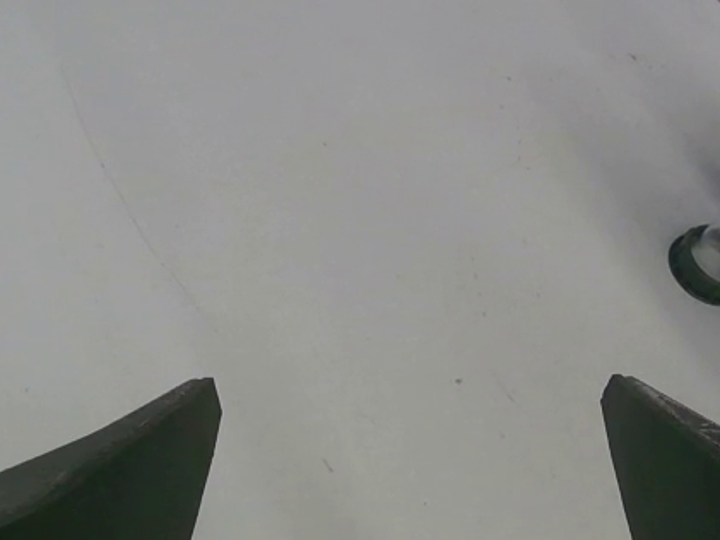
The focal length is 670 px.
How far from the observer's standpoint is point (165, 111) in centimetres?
52.7

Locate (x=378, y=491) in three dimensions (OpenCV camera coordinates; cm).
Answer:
(1.2, 13.2, 39.3)

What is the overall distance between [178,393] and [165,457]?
17 millimetres

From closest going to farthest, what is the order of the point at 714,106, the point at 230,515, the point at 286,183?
the point at 230,515 → the point at 286,183 → the point at 714,106

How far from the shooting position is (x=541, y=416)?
433mm

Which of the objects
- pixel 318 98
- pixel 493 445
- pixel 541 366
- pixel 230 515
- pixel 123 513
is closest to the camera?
pixel 123 513

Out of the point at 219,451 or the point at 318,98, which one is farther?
the point at 318,98

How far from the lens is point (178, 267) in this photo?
1.497 ft

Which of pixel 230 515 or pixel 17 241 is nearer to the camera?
pixel 230 515

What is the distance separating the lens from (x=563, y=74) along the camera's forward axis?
24.57 inches

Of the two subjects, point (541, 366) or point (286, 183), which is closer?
point (541, 366)

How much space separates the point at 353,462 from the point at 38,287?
226 mm

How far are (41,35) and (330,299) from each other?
1.049ft

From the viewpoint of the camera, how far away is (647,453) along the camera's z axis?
11.6 cm

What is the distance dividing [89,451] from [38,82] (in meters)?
0.494

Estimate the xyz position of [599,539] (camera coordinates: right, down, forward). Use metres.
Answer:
(0.149, 0.167, 0.394)

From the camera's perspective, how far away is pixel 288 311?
0.449m

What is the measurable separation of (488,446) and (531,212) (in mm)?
201

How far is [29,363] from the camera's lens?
0.407 meters

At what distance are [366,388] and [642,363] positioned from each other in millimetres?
204

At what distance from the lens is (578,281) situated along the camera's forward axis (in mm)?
497

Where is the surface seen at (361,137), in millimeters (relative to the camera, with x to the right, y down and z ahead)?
(3, -106, 543)

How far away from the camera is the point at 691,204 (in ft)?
1.834
